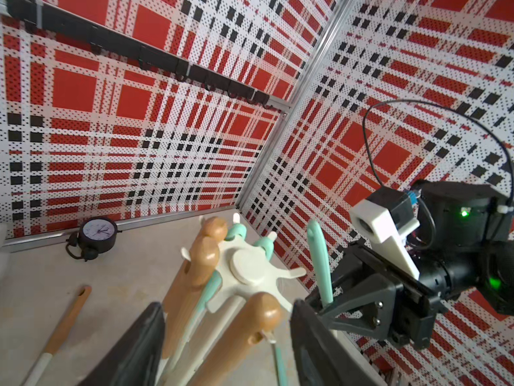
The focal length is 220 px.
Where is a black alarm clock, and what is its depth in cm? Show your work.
Location: (95, 237)
Edges: (81, 227), (103, 252)
Size in the image = sqrt((103 - 81)**2 + (252 - 227)**2) = 33 px
True size ~ 8.2 cm
Depth = focal length * true size / size in the image = 220 * 8.2 / 33 = 54.7 cm
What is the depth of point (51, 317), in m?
0.42
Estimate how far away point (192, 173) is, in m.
0.78
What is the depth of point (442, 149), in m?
0.57
